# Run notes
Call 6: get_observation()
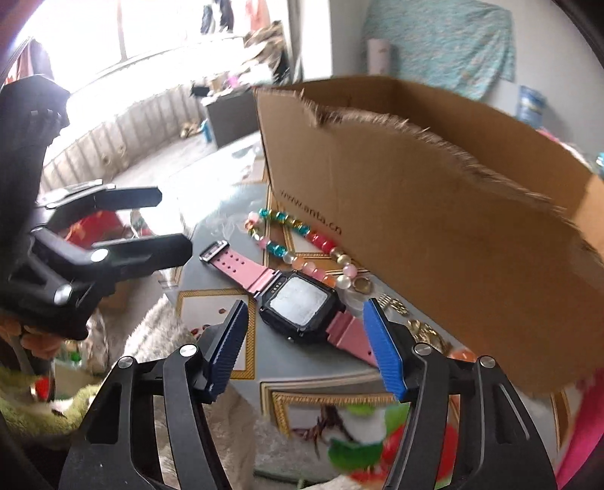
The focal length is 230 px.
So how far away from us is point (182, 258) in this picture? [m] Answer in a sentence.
In this image, the depth of point (182, 258) is roughly 0.109 m.
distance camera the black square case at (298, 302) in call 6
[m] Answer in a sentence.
Measured from the camera, the black square case at (298, 302) in call 6 is 0.140 m away.
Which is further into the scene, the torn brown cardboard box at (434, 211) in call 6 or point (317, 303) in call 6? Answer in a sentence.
Of the torn brown cardboard box at (434, 211) in call 6 and point (317, 303) in call 6, the one with the larger depth is point (317, 303) in call 6.
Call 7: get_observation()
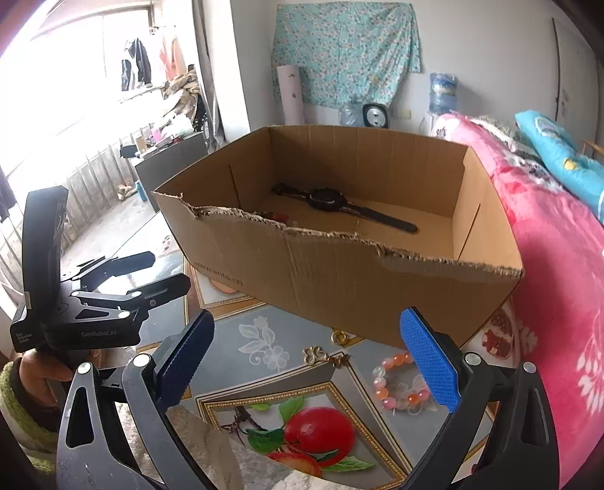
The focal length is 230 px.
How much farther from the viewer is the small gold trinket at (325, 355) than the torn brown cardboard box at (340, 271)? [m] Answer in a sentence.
Compared with the torn brown cardboard box at (340, 271), the small gold trinket at (325, 355) is farther from the lens by 0.042 m.
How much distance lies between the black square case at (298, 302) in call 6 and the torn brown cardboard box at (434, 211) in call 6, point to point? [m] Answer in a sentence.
The segment joining the black square case at (298, 302) in call 6 and the torn brown cardboard box at (434, 211) in call 6 has a length of 0.093 m.
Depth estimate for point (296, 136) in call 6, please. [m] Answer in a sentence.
Relative to the camera, point (296, 136) in call 6 sits at a depth of 0.146 m.
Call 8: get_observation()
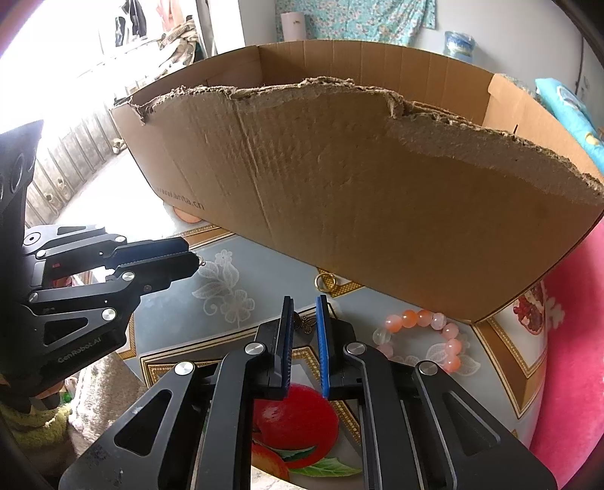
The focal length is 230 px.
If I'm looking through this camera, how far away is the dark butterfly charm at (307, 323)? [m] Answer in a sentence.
The picture puts the dark butterfly charm at (307, 323) at a depth of 0.129 m.
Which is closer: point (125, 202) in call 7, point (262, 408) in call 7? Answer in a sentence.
Between point (125, 202) in call 7 and point (262, 408) in call 7, the one that comes first in depth is point (262, 408) in call 7.
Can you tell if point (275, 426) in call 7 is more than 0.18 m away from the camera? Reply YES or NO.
NO.
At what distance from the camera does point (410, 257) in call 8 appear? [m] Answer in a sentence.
From where the picture was taken, point (410, 257) in call 8 is about 0.094 m away.
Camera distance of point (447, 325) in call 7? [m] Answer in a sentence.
Relative to the camera, point (447, 325) in call 7 sits at a depth of 0.116 m.
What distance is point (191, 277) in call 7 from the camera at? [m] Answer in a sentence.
The scene depth at point (191, 277) in call 7 is 0.241 m.
